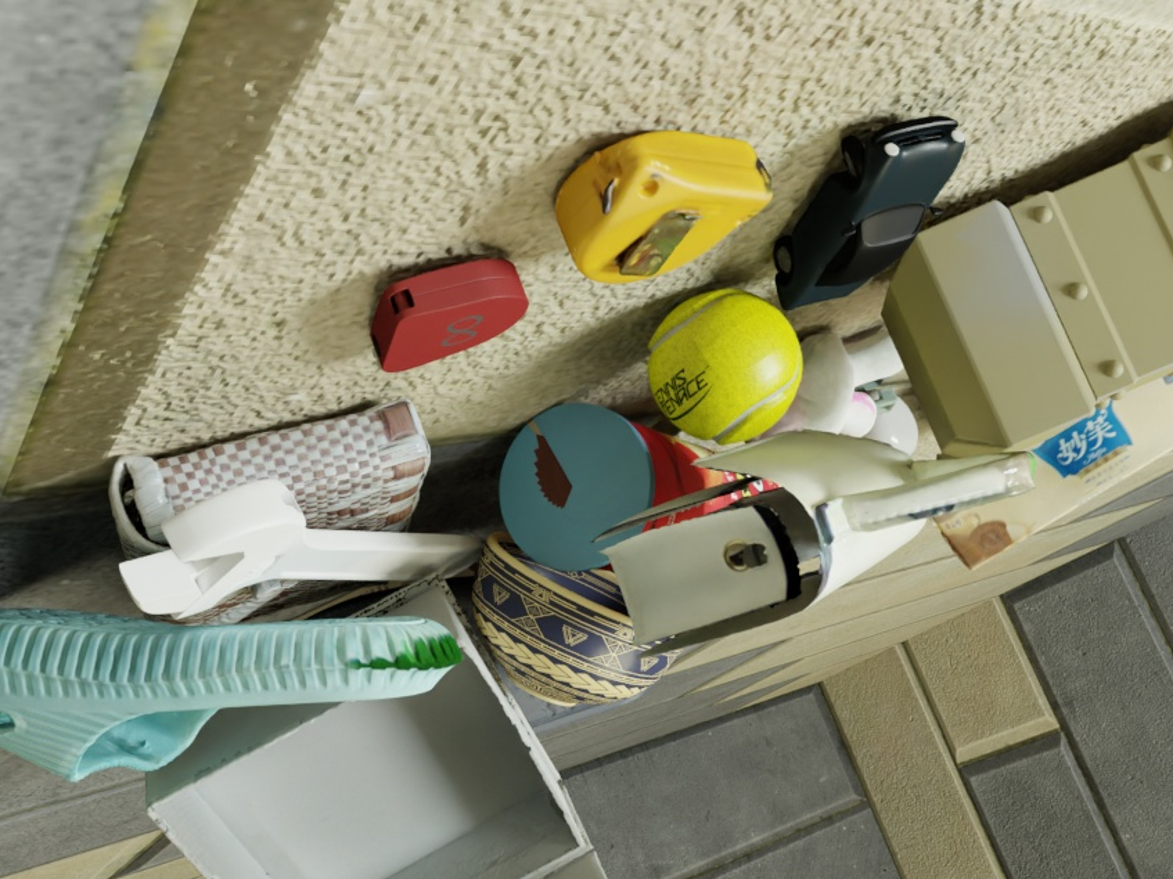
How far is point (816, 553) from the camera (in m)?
0.514
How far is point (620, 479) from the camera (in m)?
0.655
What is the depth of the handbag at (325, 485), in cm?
57.2
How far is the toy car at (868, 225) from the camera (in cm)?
49.7
